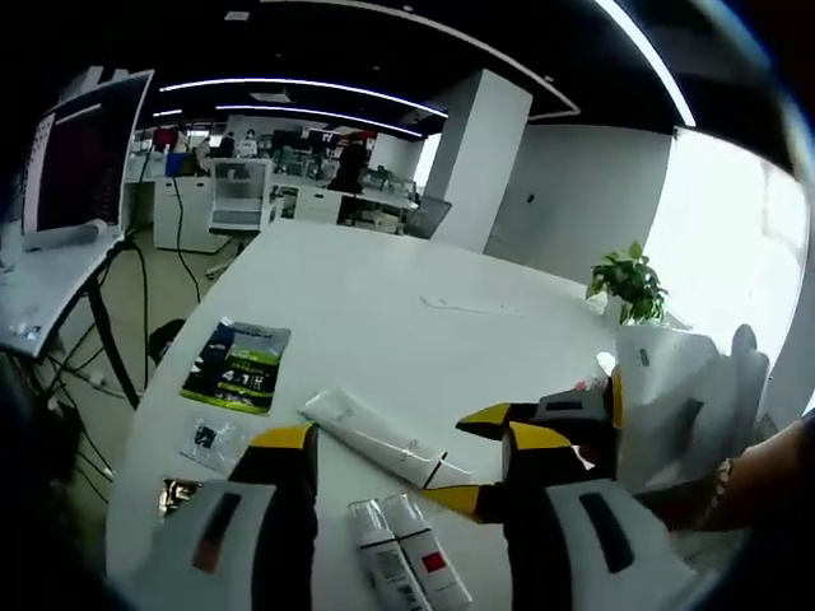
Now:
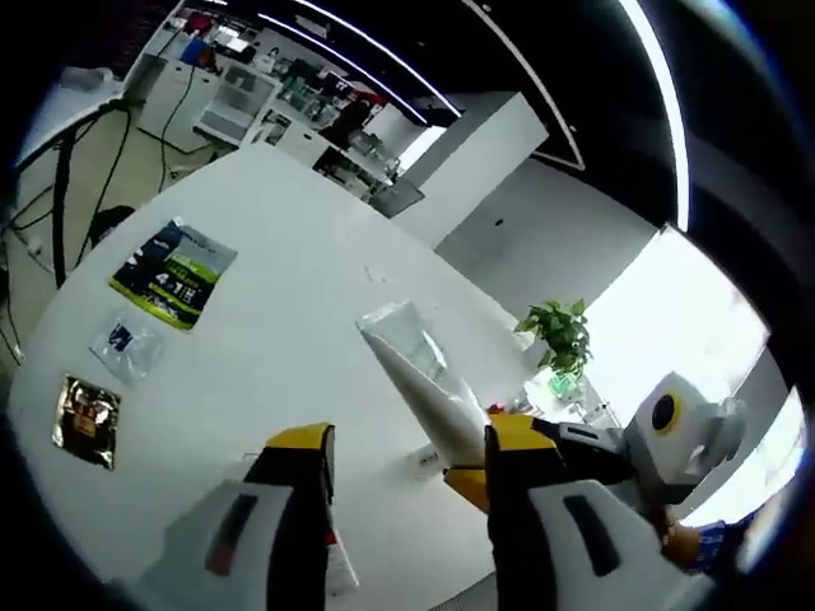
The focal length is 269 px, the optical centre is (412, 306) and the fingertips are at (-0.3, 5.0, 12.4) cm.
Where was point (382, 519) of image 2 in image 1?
[485, 535]
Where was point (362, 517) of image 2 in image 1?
[467, 535]
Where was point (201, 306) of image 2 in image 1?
[272, 388]
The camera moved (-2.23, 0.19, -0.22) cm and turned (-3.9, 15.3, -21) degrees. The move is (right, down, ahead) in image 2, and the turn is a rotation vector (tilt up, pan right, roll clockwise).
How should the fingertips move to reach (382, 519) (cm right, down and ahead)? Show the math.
Match in image 1: (485, 535)
Lens distortion: too large to triangulate
Estimated depth ≈ 19.9 cm
Right of the camera ≈ -2.9 cm
Down from the camera ≈ 20.8 cm
Offset = (right, down, depth) - fingertips = (-2.9, 20.8, 19.9) - (-0.3, 5.0, 12.4) = (-2.6, 15.8, 7.5) cm
Between the fingers? no
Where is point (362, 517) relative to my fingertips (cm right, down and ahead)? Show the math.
Match in image 1: (467, 535)
Lens distortion: too large to triangulate
Estimated depth ≈ 18.9 cm
Right of the camera ≈ -4.6 cm
Down from the camera ≈ 19.6 cm
Offset = (right, down, depth) - fingertips = (-4.6, 19.6, 18.9) - (-0.3, 5.0, 12.4) = (-4.3, 14.6, 6.5) cm
Between the fingers? no
